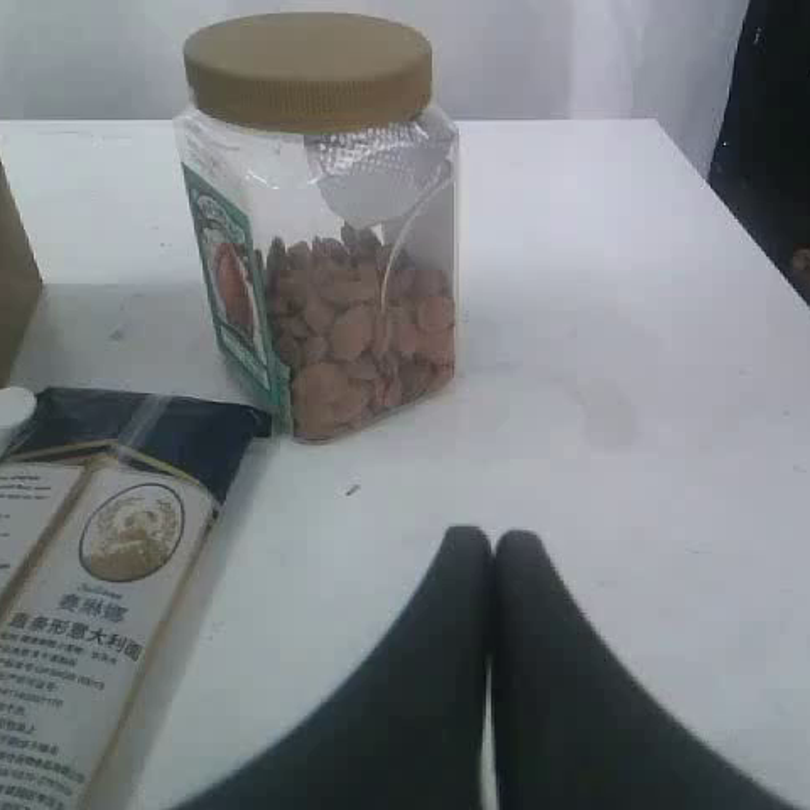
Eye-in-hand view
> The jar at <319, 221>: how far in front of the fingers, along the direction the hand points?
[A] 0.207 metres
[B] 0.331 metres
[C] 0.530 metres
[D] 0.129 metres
[A]
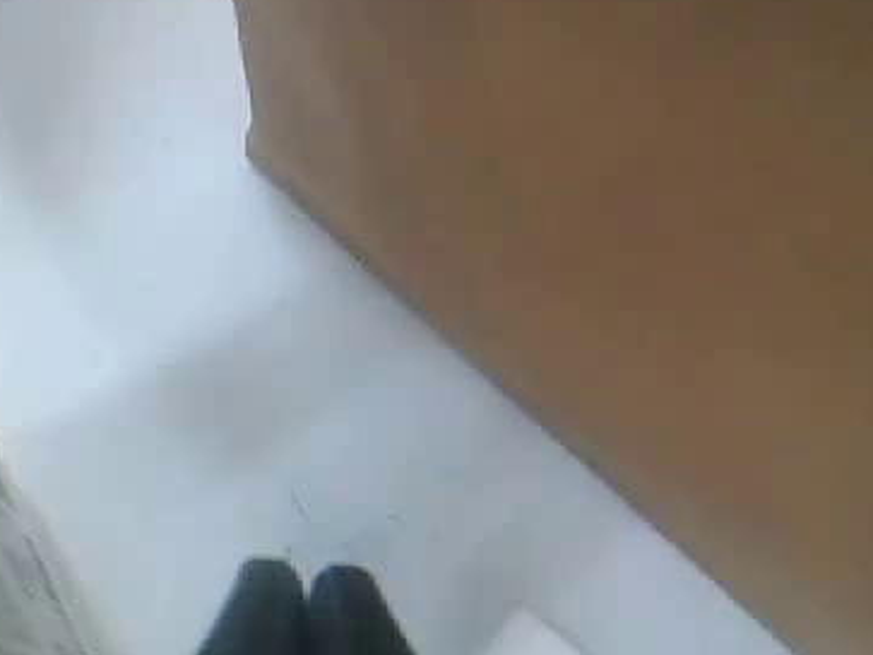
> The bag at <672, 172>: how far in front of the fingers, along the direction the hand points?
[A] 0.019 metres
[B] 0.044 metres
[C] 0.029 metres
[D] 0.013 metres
[B]
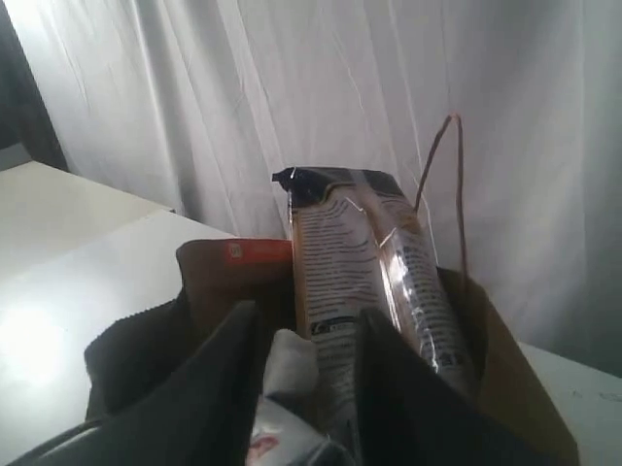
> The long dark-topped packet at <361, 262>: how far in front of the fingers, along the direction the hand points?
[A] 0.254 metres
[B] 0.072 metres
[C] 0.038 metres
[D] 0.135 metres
[D]
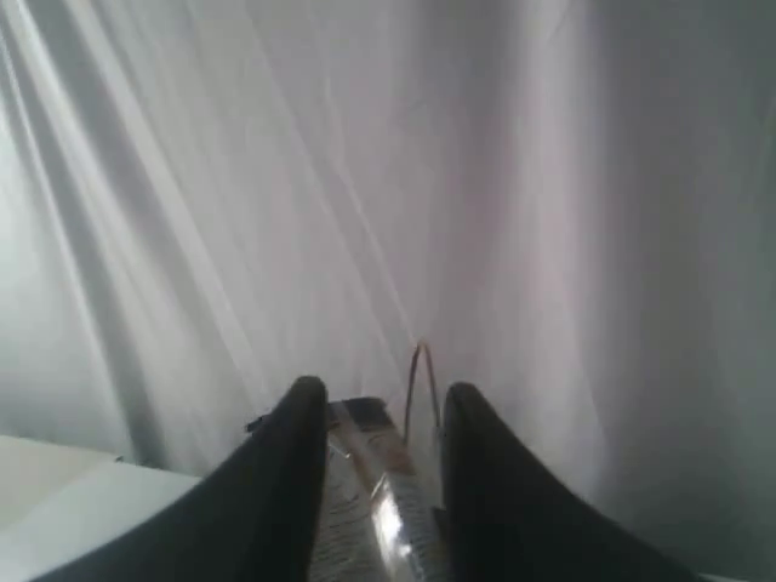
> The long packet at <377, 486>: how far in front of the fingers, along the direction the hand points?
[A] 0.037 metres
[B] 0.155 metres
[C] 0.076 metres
[B]
